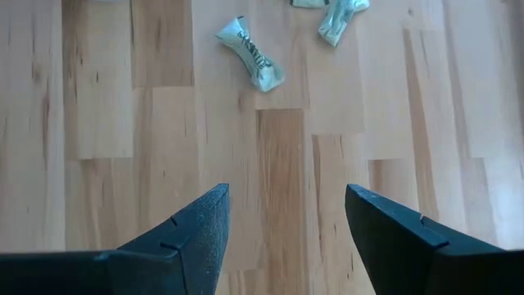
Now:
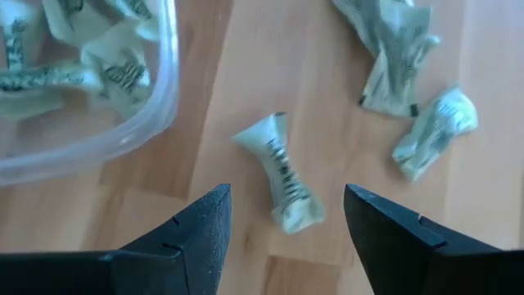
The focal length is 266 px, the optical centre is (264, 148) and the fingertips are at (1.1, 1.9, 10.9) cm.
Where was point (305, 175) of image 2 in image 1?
[266, 51]
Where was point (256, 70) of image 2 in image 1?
out of view
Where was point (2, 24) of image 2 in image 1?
out of view
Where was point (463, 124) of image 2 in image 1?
[358, 2]
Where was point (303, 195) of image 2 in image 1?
[268, 63]
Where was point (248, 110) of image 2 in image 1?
[218, 19]
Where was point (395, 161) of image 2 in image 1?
[321, 35]
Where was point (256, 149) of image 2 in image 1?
[231, 40]
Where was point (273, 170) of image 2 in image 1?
[245, 52]
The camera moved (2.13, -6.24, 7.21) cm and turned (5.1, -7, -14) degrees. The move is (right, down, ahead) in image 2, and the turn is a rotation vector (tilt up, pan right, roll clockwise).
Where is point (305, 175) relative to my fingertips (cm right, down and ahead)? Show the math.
Match in image 1: (266, 51)
Lens distortion: small
Corrected for the turn = (266, 51) rotated by (-5.1, 7, 14) degrees = (318, 83)
Shift in y = 83 - 175 = -92 px
Pixels from centre = 83 - 148 = -65 px
Depth = (focal length * move down - pixels from centre * move ahead) / shift = (266 * (-6.24) - (-65) * 7.21) / (-92) = (-1659.84 - (-468.65)) / (-92) = -1191.19 / (-92) = 12.9 cm
Right of the camera = (x - centre x) * depth / focal length = (305 - 264) * 12.9 / 266 = 2.0 cm
Down from the camera = (y - centre y) * depth / focal length = (175 - 148) * 12.9 / 266 = 1.3 cm
From the fingertips = (right, down, depth) - fingertips = (2.0, 1.3, 12.9) - (1.1, 1.9, 10.9) = (0.9, -0.6, 2.0) cm
Would closing now pinch that exact spot? no
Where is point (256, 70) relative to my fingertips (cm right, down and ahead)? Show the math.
Match in image 1: out of view, so can't triangulate
Depth ~ 14.2 cm
Right of the camera = (x - centre x) * depth / focal length = (256 - 264) * 14.2 / 266 = -0.4 cm
Down from the camera = (y - centre y) * depth / focal length = (70 - 148) * 14.2 / 266 = -4.2 cm
From the fingertips = (right, down, depth) - fingertips = (-0.4, -4.2, 14.2) - (1.1, 1.9, 10.9) = (-1.5, -6.1, 3.3) cm
Would closing now pinch that exact spot? no
